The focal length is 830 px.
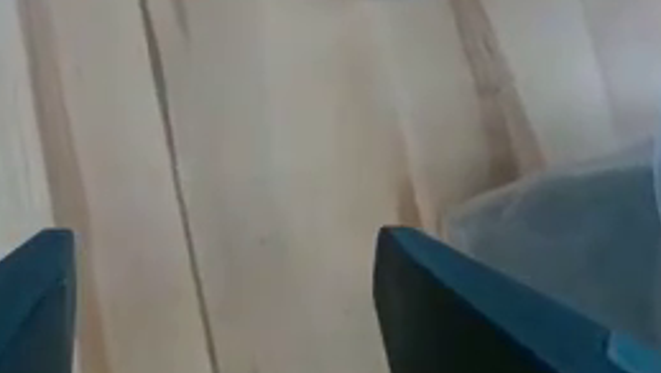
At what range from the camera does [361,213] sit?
31.6 cm

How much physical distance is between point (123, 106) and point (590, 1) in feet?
0.65

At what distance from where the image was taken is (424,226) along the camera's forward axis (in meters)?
0.32

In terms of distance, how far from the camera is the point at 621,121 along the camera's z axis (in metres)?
0.36

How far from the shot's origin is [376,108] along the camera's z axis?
323 mm

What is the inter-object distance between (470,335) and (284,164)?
225 mm

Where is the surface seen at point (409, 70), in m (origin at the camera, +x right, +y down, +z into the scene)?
(0.029, -0.045, 0.330)

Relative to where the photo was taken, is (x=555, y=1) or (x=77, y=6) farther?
(x=555, y=1)

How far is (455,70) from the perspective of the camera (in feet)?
1.10

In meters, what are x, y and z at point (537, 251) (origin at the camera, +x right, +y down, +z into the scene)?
(0.067, 0.021, 0.296)

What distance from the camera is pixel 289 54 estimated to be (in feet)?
1.03

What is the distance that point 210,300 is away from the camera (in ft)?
0.96

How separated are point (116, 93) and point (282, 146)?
64mm

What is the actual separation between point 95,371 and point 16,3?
0.13 metres

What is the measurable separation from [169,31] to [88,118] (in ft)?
0.15

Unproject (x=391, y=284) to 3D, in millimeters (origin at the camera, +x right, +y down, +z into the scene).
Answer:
(7, 12, 105)

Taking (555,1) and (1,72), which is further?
(555,1)

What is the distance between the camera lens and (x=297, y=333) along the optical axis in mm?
302

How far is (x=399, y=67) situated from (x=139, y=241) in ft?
0.40

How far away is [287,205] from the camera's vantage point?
0.31m

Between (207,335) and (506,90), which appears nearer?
(207,335)
